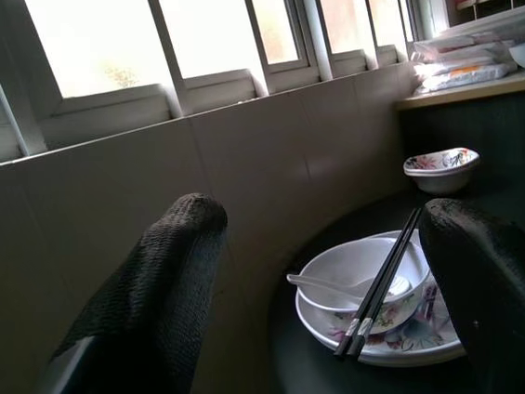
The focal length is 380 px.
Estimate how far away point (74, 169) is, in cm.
36.1
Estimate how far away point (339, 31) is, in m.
0.848
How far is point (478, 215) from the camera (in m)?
0.082
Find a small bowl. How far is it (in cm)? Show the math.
Pixel: (440, 173)
Edge pixels: (413, 179), (475, 166)
Size in pixels = sqrt((475 - 413)**2 + (179 - 166)**2) = 63 px
True size ~ 10.4 cm
Distance from the camera = focal length * true size / size in pixels = 380 * 10.4 / 63 = 62.7 cm
